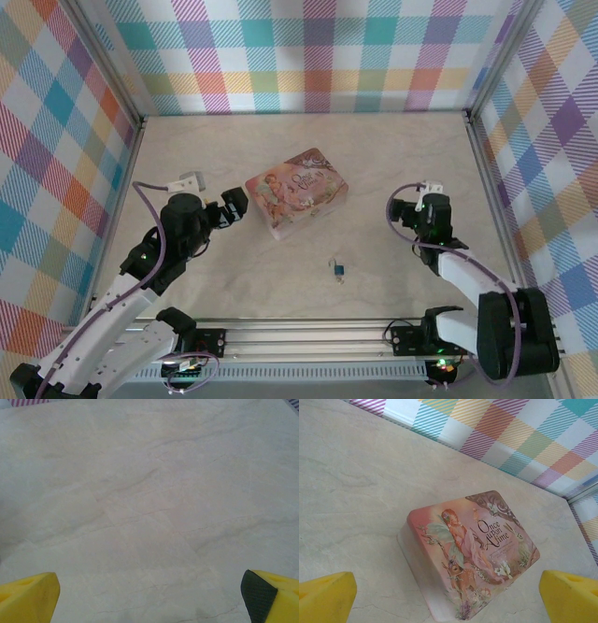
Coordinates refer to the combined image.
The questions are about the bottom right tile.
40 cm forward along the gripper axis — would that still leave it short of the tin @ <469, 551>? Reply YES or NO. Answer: NO.
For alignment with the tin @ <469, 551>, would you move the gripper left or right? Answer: Right, that's it.
